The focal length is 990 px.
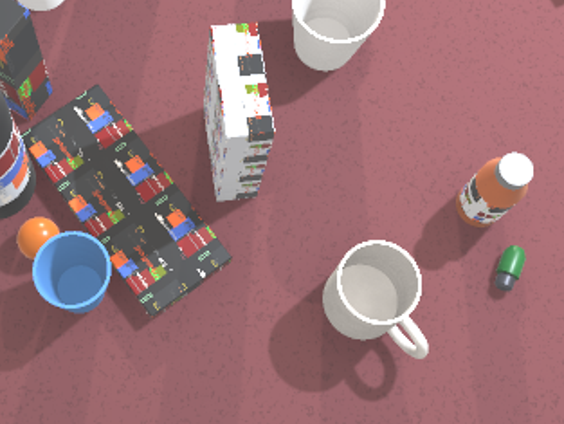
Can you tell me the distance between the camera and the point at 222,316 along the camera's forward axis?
93.0 centimetres

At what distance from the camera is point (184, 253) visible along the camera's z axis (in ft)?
3.02

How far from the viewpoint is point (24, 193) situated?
35.89 inches

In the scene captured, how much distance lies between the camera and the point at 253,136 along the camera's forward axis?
31.12 inches

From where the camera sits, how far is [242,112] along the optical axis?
79.1 cm

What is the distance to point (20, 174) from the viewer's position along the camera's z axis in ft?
2.85

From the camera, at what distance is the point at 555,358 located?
953 millimetres

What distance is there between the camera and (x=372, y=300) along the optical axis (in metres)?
0.94

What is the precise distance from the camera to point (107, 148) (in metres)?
0.94
